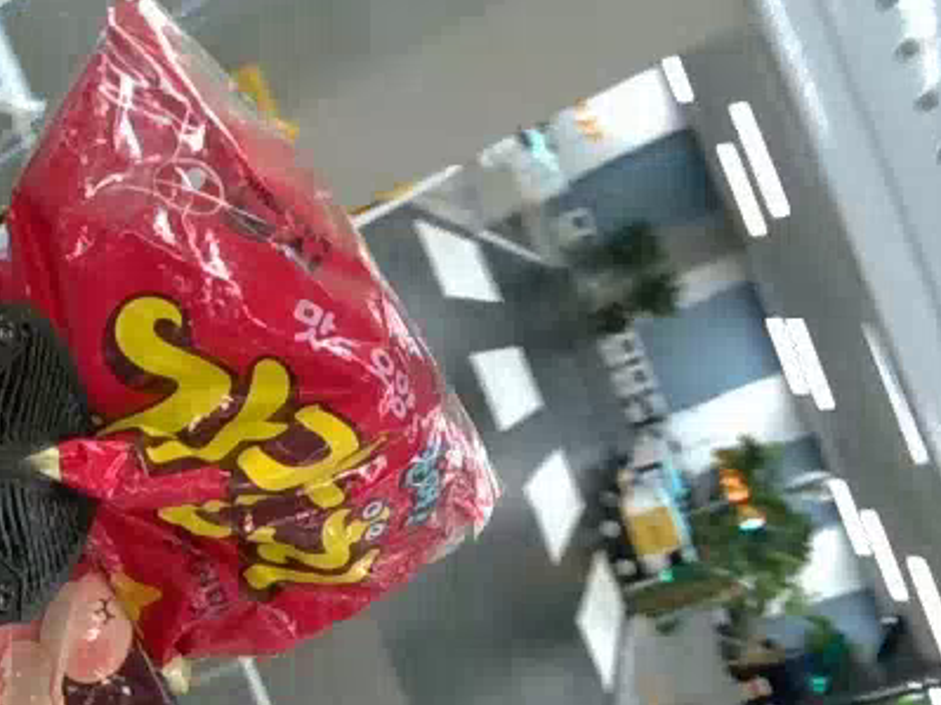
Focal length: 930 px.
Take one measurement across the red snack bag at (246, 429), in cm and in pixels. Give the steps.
True size ≈ 14.4 cm
Edges: (59, 114), (354, 611)
Size in the image = sqrt((354 - 59)^2 + (611 - 114)^2) = 578 px
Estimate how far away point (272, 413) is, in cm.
20.7
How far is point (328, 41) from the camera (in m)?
1.34
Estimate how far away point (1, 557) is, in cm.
15.4
